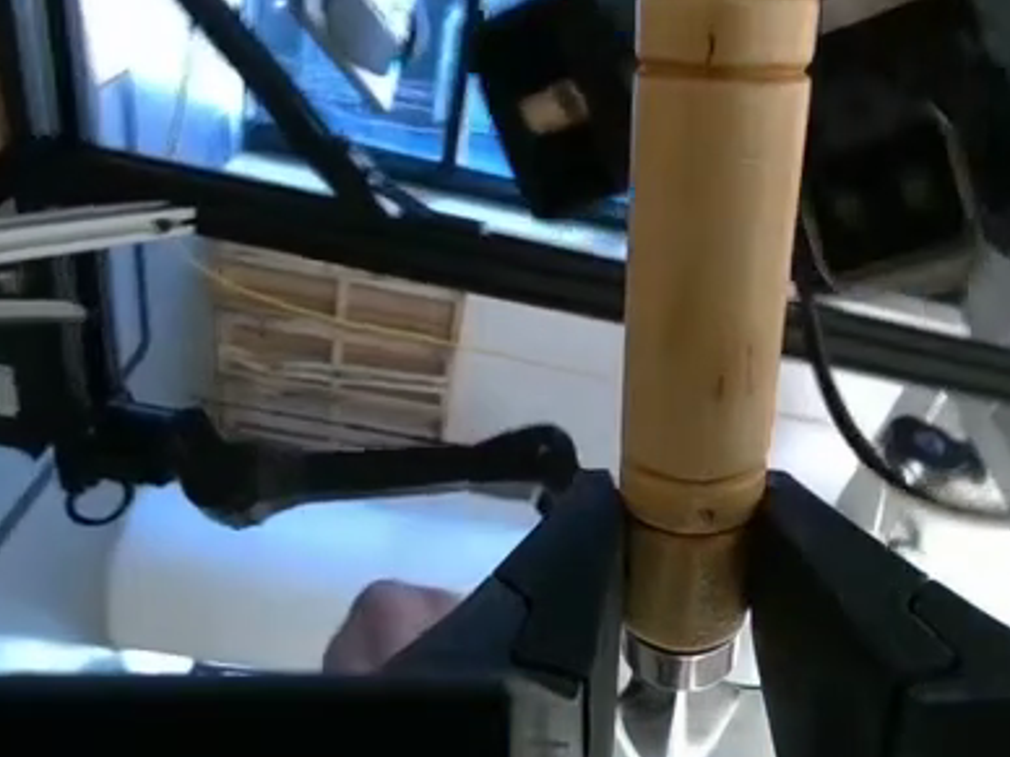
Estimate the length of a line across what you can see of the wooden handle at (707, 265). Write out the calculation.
Physical size ≈ 1.6 cm
Opposite edges: (629, 262), (788, 269)
Size in the image = √((788 − 629)² + (269 − 262)²) = 159 px
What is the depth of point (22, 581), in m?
2.409
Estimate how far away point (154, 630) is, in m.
3.172
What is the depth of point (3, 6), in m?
0.469
